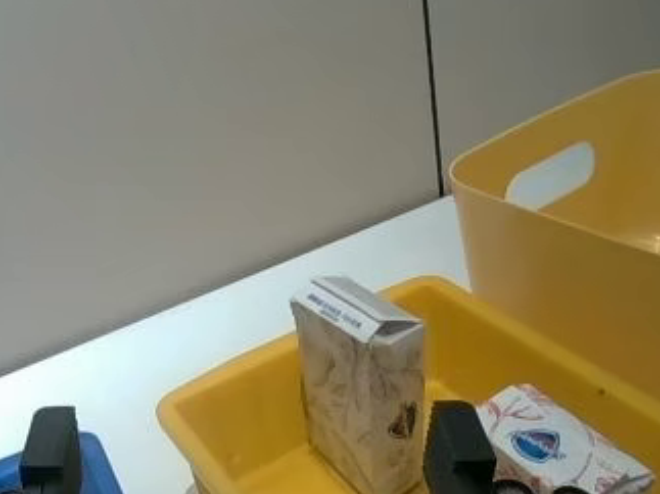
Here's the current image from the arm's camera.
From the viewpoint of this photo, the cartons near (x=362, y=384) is 385 millimeters away.
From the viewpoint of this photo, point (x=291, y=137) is 650 millimeters away.
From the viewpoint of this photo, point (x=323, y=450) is 446 millimeters away.
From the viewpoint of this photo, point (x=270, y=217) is 668 millimeters away.
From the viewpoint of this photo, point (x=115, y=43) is 552 millimeters away.
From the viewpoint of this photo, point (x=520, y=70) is 739 millimeters away.
